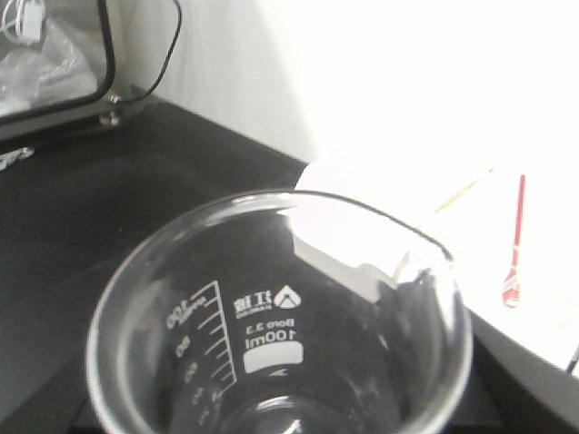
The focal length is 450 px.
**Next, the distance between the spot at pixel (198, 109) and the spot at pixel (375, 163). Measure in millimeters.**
That's roughly 502 millimeters.

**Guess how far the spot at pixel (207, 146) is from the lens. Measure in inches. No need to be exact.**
It's about 34 inches away.

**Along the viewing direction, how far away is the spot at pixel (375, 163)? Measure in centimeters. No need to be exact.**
The spot at pixel (375, 163) sits about 63 centimeters away.

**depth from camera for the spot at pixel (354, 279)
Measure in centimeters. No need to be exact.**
The depth is 11 centimeters.

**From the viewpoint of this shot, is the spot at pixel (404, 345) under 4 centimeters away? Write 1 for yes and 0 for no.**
0

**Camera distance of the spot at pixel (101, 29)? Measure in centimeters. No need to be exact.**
The spot at pixel (101, 29) sits about 82 centimeters away.

